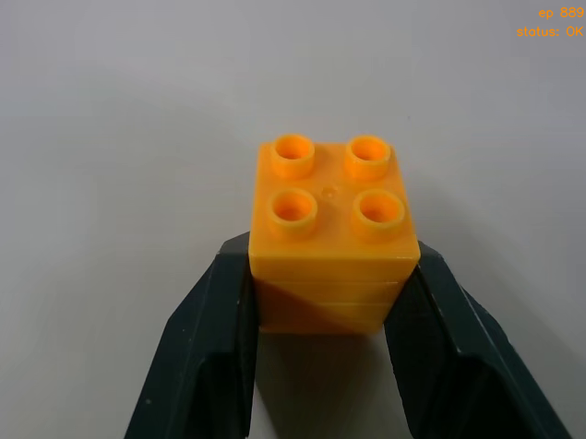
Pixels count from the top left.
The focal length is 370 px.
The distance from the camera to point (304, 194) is 0.072 metres.
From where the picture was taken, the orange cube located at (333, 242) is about 0.070 metres away.
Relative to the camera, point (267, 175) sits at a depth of 0.081 metres.
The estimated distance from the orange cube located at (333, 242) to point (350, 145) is 0.023 metres.
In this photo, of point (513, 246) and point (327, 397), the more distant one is point (513, 246).
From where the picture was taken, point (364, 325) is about 0.083 metres away.
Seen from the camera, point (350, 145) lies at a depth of 0.080 metres.
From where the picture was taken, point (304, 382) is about 0.083 metres away.
